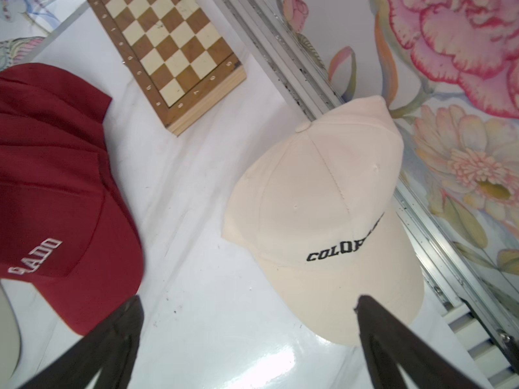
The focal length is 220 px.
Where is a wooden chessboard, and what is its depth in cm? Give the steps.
Position in the image: (186, 68)
Edge pixels: (130, 69), (208, 19)
Size in the image = √((208 - 130)² + (69 - 19)²) = 93 px
Actual size ≈ 12.0 cm
Depth = focal length × actual size / size in the image = 220 × 12.0 / 93 = 28.4 cm
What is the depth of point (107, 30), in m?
0.301
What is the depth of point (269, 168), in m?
0.199
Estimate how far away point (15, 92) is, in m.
0.257
